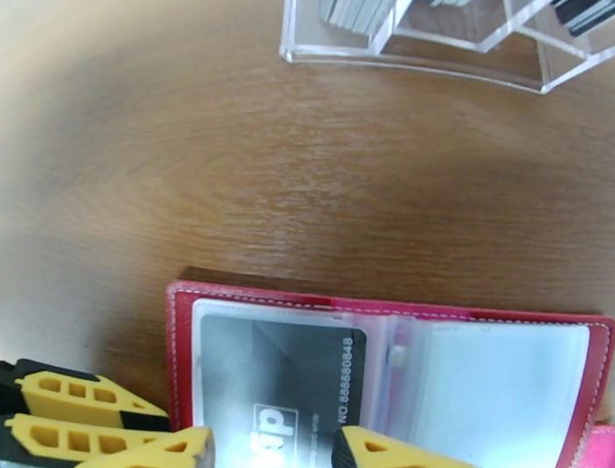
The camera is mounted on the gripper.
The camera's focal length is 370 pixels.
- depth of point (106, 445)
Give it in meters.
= 0.085
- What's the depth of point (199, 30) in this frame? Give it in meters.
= 0.134
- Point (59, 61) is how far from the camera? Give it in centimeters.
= 16.0
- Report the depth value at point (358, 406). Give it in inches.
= 4.2
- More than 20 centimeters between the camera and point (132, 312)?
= nope
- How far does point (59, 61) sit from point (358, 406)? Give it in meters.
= 0.230
